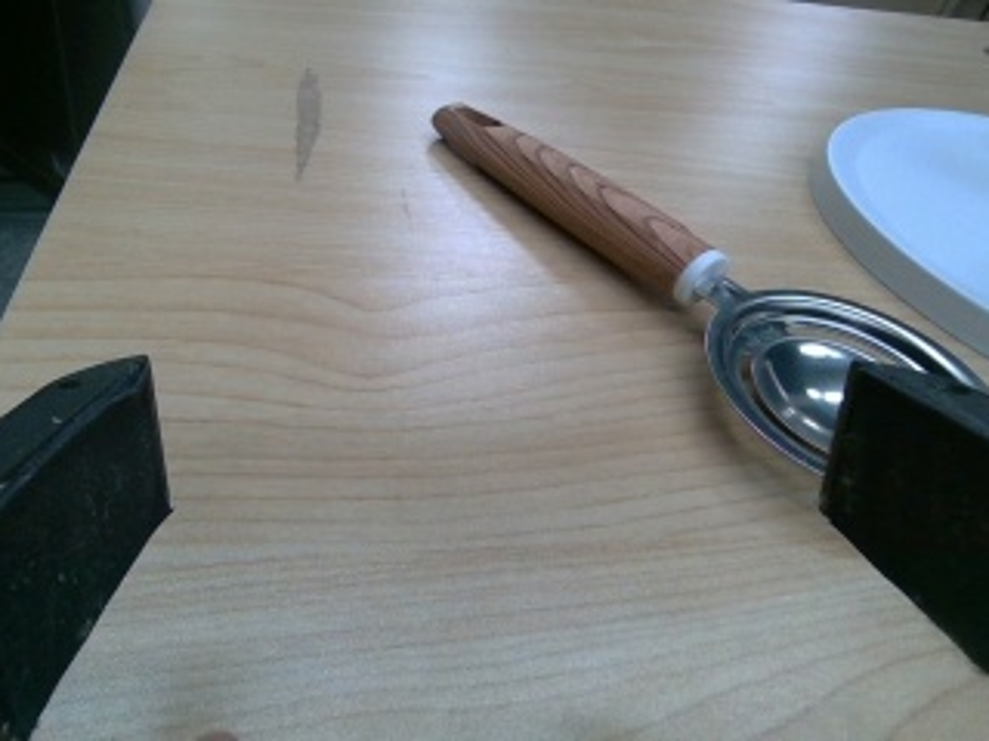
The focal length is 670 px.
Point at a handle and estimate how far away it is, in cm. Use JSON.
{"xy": [598, 211], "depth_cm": 20.2}
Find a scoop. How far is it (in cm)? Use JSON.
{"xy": [786, 334], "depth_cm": 17.9}
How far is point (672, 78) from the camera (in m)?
0.335
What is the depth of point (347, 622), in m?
0.121
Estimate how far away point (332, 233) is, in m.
0.205
